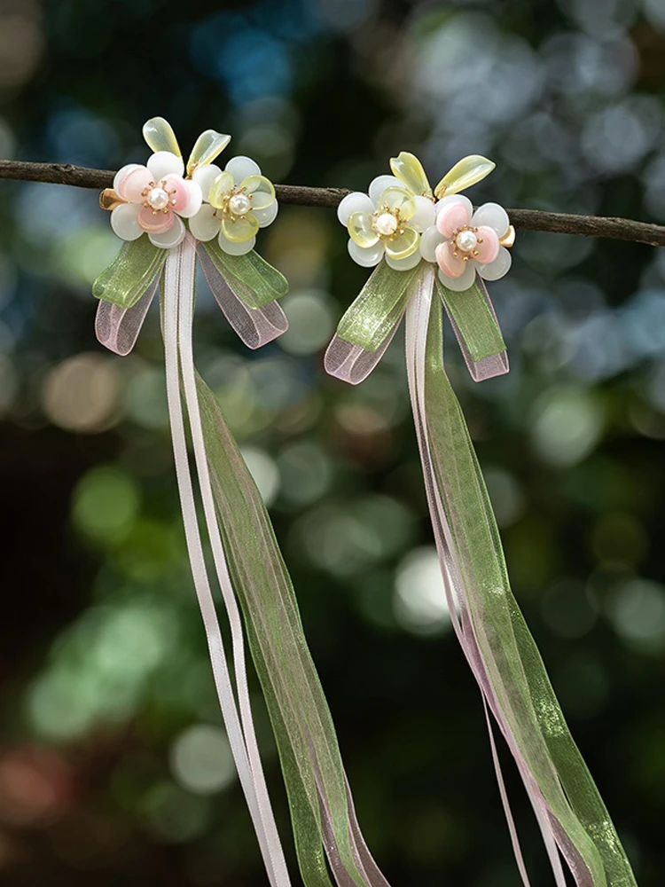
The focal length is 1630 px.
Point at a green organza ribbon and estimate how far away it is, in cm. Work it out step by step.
Location: (129, 273)
Opposite edges: (103, 301), (155, 247)
Size in the image = √((155 − 103)² + (301 − 247)²) = 75 px
Actual size ≈ 2.1 cm
Distance from the camera = focal length × actual size / size in the image = 1630 × 2.1 / 75 = 45.6 cm
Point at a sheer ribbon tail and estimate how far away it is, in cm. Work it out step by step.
Location: (476, 329)
Opposite edges: (437, 275), (494, 375)
Size in the image = √((494 − 437)² + (375 − 275)²) = 115 px
Actual size ≈ 3.2 cm
Distance from the camera = focal length × actual size / size in the image = 1630 × 3.2 / 115 = 45.4 cm
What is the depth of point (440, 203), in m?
0.455
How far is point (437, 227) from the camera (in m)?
0.452
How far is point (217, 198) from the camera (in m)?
0.444
